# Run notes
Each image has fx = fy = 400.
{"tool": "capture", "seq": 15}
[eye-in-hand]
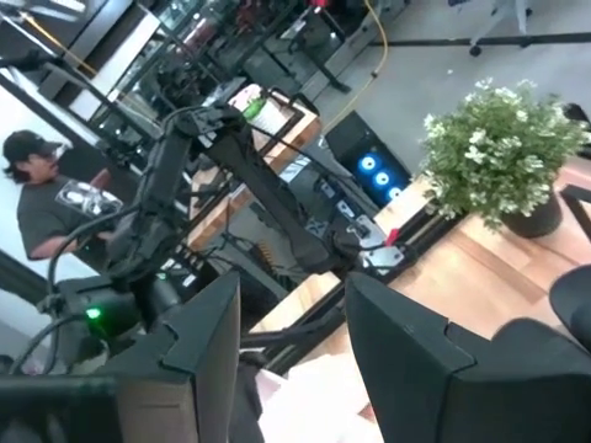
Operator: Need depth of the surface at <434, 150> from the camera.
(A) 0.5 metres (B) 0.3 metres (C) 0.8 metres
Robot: (A) 0.5 metres
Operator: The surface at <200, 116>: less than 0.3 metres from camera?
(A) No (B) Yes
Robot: (A) No
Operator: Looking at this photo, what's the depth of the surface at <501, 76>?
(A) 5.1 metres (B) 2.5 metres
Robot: (B) 2.5 metres
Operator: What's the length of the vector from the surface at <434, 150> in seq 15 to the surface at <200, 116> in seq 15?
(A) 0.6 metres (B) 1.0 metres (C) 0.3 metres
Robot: (C) 0.3 metres
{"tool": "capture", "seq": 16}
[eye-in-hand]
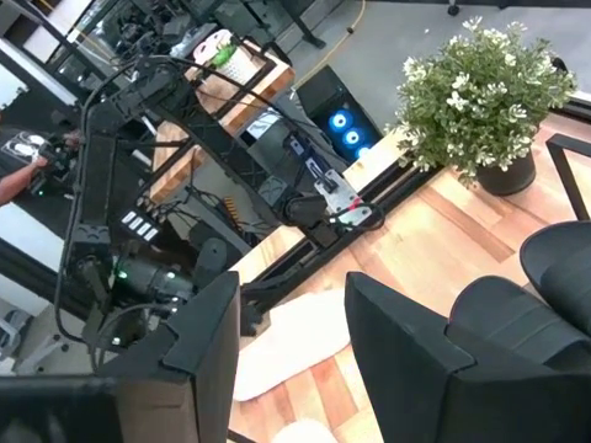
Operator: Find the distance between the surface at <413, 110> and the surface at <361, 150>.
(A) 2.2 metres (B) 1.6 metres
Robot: (B) 1.6 metres
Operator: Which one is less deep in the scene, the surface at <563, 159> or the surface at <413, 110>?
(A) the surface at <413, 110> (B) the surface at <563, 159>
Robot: (B) the surface at <563, 159>
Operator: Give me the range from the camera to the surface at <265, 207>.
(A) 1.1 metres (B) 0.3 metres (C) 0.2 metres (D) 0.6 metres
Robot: (D) 0.6 metres
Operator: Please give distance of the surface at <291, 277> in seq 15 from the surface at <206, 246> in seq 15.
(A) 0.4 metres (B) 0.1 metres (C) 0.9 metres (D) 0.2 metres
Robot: (A) 0.4 metres
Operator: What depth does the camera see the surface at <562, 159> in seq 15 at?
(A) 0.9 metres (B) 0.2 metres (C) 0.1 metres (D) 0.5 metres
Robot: (D) 0.5 metres
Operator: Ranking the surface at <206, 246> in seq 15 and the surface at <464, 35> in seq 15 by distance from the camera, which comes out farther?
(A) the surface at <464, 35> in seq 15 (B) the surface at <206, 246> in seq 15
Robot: (A) the surface at <464, 35> in seq 15
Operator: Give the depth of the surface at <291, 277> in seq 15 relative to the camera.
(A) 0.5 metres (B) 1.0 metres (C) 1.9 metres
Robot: (C) 1.9 metres
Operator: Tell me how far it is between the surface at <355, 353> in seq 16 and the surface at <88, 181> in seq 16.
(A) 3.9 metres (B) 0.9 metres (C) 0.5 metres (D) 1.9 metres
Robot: (C) 0.5 metres
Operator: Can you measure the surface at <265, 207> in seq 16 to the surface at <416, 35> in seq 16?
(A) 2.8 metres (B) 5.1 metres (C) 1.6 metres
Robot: (A) 2.8 metres
